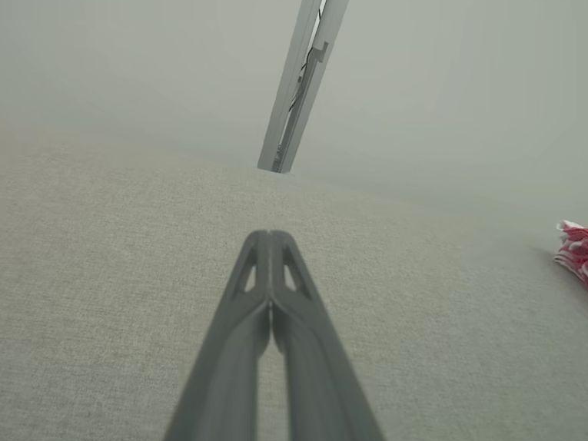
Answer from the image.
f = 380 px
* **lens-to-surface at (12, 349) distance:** 18.6 cm
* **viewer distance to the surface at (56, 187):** 30.8 cm
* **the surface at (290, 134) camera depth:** 76.0 cm
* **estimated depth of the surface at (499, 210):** 89.9 cm
